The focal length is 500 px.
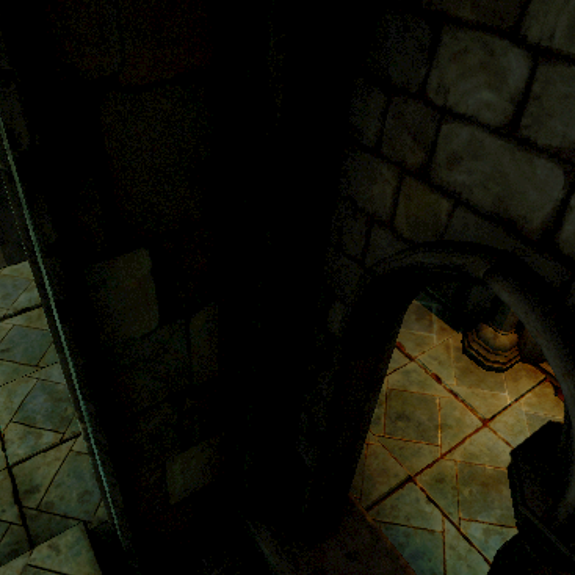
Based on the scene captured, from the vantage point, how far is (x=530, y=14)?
117cm

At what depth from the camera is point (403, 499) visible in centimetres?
428

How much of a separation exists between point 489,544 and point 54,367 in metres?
4.08

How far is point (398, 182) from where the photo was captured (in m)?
1.69

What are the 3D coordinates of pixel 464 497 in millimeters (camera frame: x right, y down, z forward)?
(1436, 1705, 4349)

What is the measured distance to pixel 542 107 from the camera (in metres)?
1.22

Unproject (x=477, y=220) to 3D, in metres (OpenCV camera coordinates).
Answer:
(0.55, -0.20, 1.49)

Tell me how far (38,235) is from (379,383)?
1539 mm

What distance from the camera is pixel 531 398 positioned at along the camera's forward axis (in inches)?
204

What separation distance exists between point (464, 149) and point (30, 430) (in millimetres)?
4312

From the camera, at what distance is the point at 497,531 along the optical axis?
4.17 meters

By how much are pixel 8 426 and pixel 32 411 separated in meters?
0.22

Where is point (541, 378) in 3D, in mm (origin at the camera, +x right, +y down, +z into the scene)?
(2552, 893, 5345)

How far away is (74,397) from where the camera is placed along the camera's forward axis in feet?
8.58

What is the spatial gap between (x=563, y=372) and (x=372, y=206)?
2.69ft

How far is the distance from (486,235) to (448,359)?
4.18 metres

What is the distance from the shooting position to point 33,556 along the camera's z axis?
3476 millimetres

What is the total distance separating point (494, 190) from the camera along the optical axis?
4.63 ft
